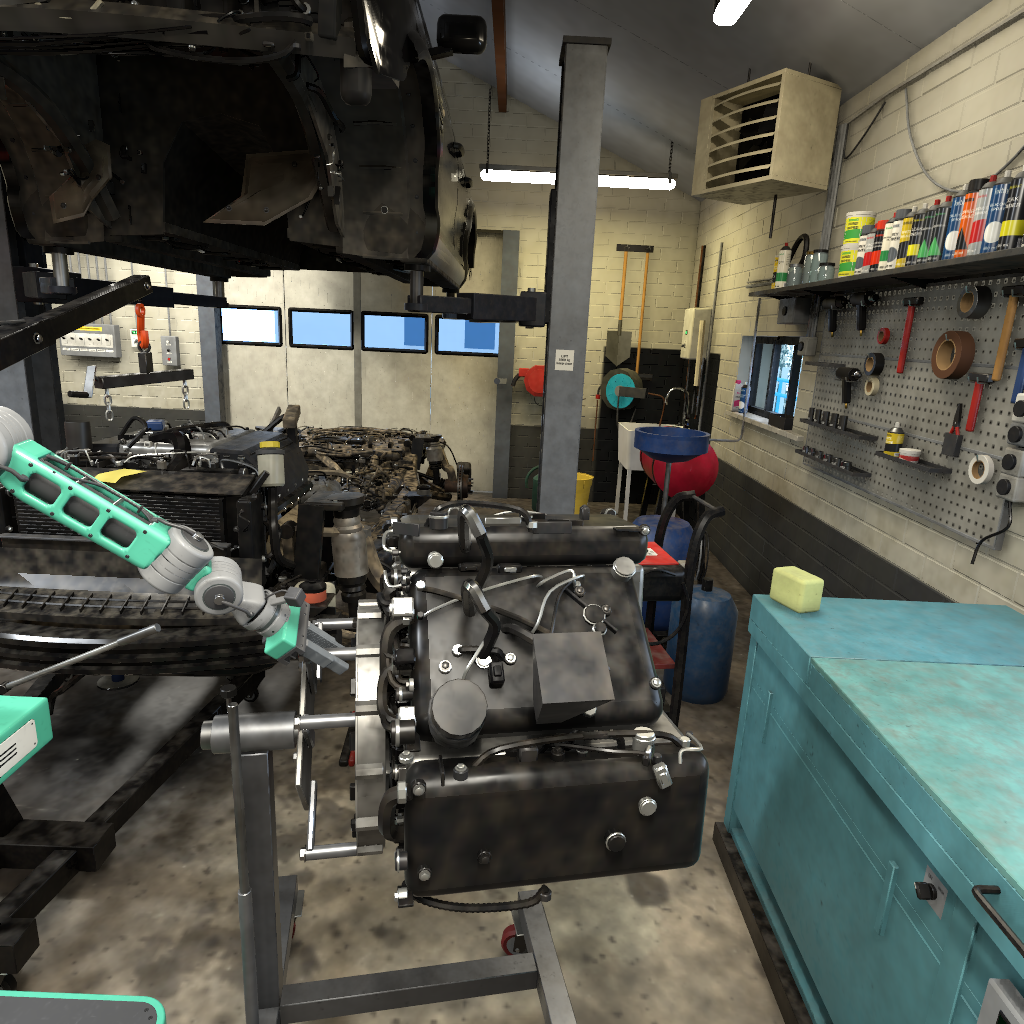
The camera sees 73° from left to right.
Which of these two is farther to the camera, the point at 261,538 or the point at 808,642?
the point at 261,538

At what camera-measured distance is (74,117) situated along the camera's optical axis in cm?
266.6

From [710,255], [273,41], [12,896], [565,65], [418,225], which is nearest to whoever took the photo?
[12,896]

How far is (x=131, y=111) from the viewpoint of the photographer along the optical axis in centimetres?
283.1

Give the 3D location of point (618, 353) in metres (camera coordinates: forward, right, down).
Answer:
(6.465, 0.999, -1.487)

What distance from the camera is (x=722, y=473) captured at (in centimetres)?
524.2

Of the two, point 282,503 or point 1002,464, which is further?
point 282,503

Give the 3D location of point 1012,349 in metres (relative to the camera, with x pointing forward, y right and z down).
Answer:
(2.229, 1.618, -0.525)

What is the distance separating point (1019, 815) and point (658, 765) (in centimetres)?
63.5

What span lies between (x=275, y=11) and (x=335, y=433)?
12.514 ft

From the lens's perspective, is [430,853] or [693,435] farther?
[693,435]

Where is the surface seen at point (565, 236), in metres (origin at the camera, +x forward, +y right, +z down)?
(3.637, 0.282, -1.454)

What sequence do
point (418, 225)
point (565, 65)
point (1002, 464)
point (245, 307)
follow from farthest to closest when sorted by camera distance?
point (245, 307) > point (565, 65) > point (418, 225) > point (1002, 464)

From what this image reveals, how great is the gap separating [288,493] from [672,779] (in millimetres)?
2101

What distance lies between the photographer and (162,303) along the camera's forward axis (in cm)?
439.6

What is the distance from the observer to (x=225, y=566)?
3.558ft

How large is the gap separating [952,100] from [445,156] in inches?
82.35

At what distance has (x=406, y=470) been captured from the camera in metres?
5.052

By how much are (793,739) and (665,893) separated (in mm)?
675

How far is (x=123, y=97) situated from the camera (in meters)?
2.818

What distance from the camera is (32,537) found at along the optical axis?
86.26 inches

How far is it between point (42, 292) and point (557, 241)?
2.533 m

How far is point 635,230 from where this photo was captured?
6.270 m
